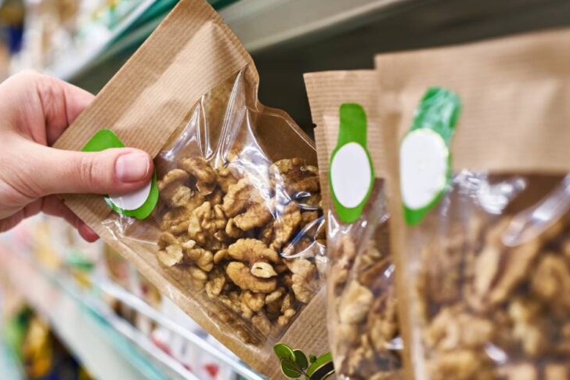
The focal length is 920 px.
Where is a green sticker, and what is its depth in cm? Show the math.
Position in the image: (427, 153)
Opposite edges: (412, 225), (441, 88)
Apparent size = sqrt((441 - 412)^2 + (225 - 88)^2) = 140 px
Real size ≈ 6.0 cm
Distance = focal length * real size / apparent size = 920 * 6.0 / 140 = 39.4 cm
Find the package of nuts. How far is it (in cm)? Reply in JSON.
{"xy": [213, 192], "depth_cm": 53.1}
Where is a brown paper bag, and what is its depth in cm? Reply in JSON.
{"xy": [358, 244], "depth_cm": 45.0}
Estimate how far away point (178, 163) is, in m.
0.546
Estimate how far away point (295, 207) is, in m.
0.517
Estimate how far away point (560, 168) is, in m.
0.364
